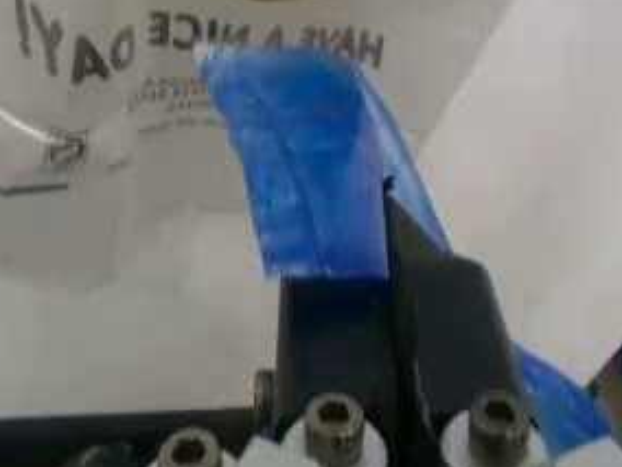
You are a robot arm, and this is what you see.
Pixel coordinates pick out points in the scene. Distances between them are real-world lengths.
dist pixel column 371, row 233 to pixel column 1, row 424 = 39 cm
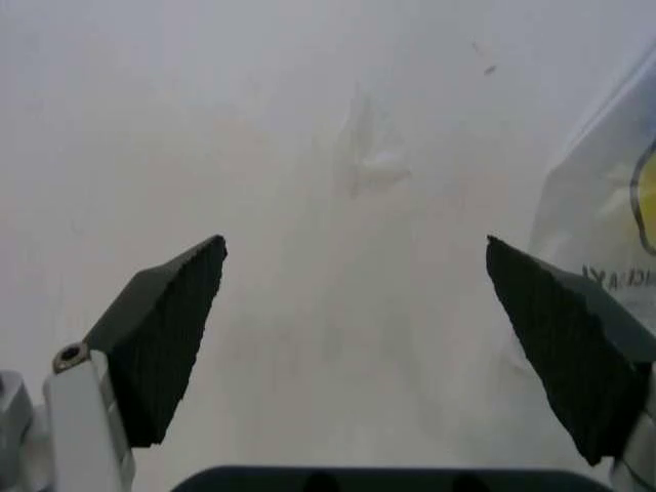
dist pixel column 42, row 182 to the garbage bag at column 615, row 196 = 54 cm
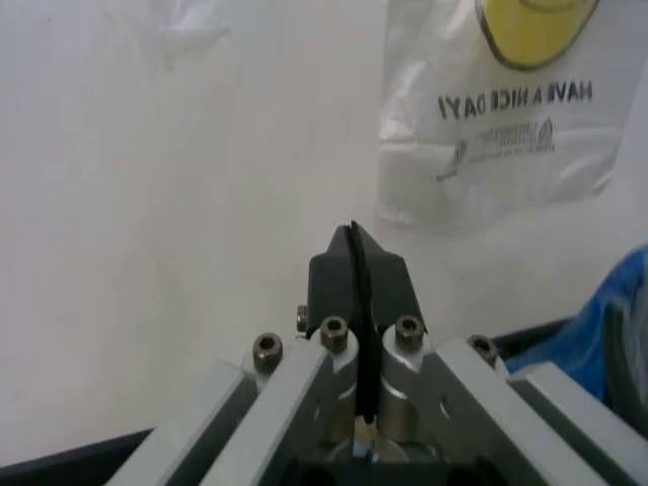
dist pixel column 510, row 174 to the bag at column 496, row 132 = 5 cm
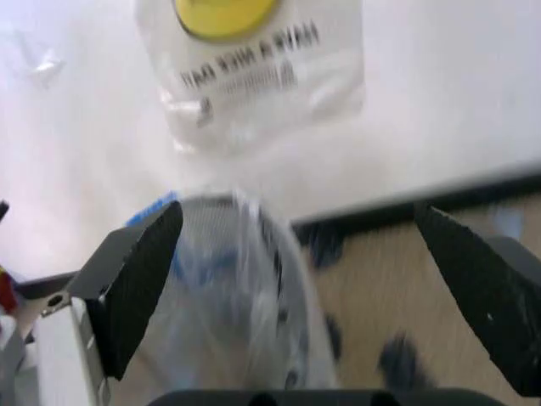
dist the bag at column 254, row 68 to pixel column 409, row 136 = 26 cm
